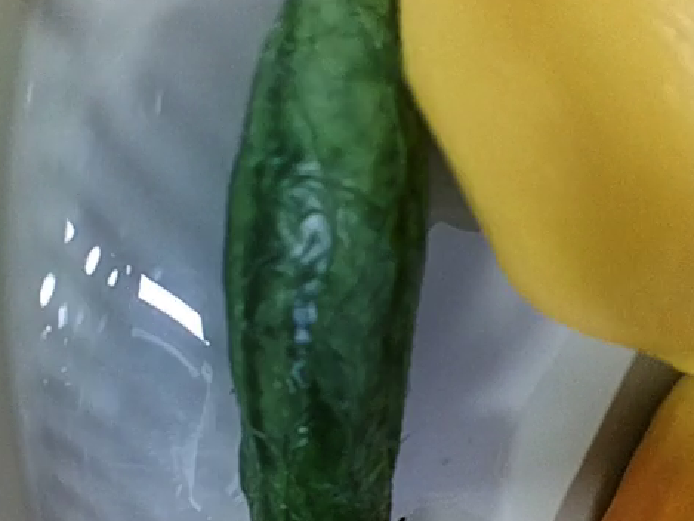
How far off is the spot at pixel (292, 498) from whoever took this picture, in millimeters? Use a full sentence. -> The distance between the lens and the spot at pixel (292, 498) is 66 mm.
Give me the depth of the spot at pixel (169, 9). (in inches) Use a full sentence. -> The camera is separated from the spot at pixel (169, 9) by 2.9 in.
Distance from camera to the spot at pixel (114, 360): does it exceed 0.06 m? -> Yes.
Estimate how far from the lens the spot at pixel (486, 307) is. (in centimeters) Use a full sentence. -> The spot at pixel (486, 307) has a depth from the camera of 9.3 cm.
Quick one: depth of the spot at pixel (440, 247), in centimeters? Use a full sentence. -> The spot at pixel (440, 247) appears at a camera distance of 9.0 cm.
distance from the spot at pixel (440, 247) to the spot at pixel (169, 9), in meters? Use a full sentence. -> The distance separating the spot at pixel (440, 247) and the spot at pixel (169, 9) is roughly 0.063 m.
